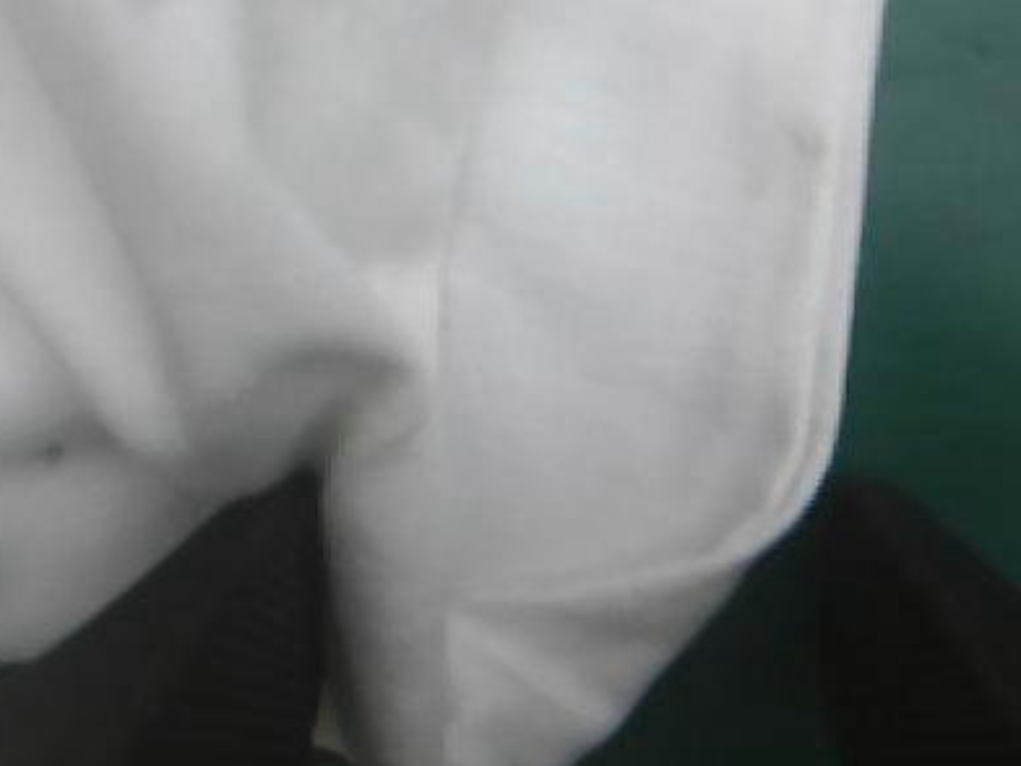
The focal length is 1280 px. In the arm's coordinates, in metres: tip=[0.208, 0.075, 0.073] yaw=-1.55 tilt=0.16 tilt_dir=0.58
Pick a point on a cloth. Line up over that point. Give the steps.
Cloth: pixel (423, 147)
Where the gripper would land: (576, 567)
Offset right in the picture ≈ -0.012 m
Offset up in the picture ≈ 0.041 m
Picture right, in the arm's axes = (cos(yaw), sin(yaw)) = (cos(-1.55), sin(-1.55)) = (0.021, -1.000)
Picture up, in the arm's axes = (-sin(yaw), cos(yaw)) = (1.000, 0.021)
Move = offset right × picture right + offset up × picture up = -0.012 × (0.021, -1.000) + 0.041 × (1.000, 0.021) = (0.041, 0.013) m
Target = tip + move = (0.208, 0.075) + (0.041, 0.013) = (0.249, 0.088) m
Length of the move = √(0.041² + 0.013²) = 0.043 m
Lined up before moving (within 0.02 m)? 0.043 ≥ 0.02, so no
